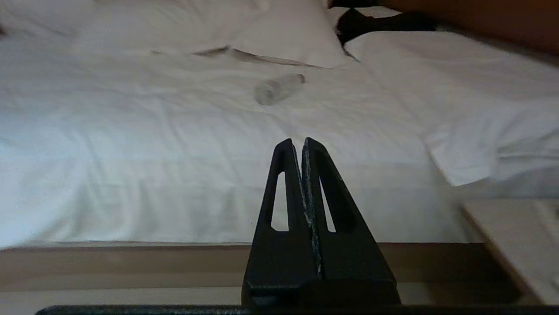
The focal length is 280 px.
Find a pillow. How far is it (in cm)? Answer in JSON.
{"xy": [138, 27], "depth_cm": 105.6}
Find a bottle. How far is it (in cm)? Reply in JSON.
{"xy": [276, 89], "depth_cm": 73.0}
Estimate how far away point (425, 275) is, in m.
0.93
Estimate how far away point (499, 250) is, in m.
0.48
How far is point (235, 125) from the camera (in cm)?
62.3
